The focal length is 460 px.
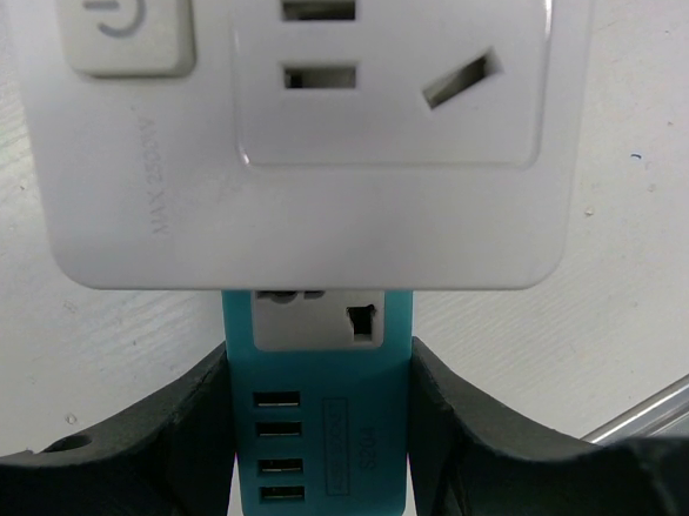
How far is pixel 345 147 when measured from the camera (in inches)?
2.93

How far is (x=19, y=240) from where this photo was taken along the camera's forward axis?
0.158 metres

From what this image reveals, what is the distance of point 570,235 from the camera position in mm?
200

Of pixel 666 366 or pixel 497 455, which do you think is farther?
pixel 666 366

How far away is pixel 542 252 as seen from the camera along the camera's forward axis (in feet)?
0.260

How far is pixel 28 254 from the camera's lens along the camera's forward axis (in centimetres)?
16.0

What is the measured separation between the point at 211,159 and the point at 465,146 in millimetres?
41

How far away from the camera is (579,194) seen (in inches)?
7.69

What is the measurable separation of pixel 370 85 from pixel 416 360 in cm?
7.5

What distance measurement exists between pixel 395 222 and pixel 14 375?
6.63 inches

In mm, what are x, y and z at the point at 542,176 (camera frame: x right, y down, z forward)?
(33, -14, 76)

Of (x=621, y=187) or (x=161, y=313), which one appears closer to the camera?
(x=161, y=313)

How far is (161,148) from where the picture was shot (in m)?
0.074

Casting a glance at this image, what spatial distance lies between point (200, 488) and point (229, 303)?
42 millimetres

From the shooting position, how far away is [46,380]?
0.173 metres

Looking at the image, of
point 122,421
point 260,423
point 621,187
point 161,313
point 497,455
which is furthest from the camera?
point 621,187

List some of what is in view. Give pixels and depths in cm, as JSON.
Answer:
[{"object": "white socket block", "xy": [296, 133], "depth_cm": 7.4}, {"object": "teal USB strip", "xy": [319, 475], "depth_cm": 12.4}, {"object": "grey button", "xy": [127, 21], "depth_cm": 6.8}]

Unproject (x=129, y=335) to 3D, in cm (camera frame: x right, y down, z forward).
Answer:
(-8.2, 3.0, 17.4)
